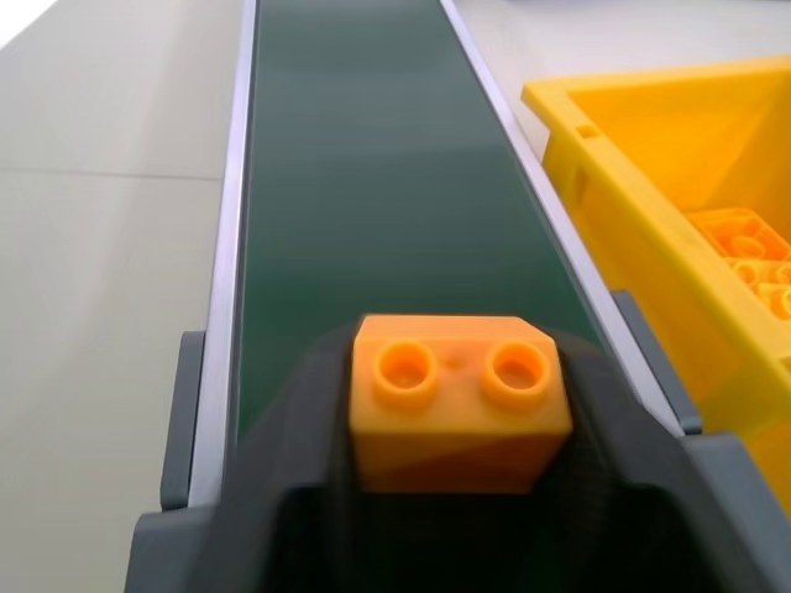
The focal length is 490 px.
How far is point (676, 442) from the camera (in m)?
0.060
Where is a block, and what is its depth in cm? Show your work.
Pixel: (460, 407)
Endpoints: (350, 403), (566, 403)
Size in the image = 566 - 350 = 216 px
Actual size ~ 3.0 cm
Depth = focal length * actual size / size in the image = 490 * 3.0 / 216 = 6.8 cm
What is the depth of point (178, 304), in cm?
19.4
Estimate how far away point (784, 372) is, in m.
0.097
